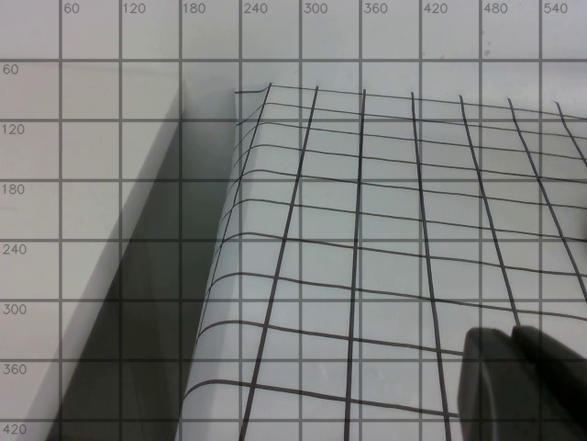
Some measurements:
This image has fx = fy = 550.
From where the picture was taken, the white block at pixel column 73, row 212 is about 38.5 cm away.
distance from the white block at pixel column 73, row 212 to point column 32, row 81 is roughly 22.0 cm
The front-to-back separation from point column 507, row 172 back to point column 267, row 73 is 10.1 cm.
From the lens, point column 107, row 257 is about 36.5 cm away.
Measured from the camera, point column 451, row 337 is 31.0 cm away.
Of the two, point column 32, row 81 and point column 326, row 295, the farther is point column 32, row 81.
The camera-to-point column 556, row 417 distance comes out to 7.7 cm.
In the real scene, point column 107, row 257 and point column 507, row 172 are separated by 31.4 cm, point to point.
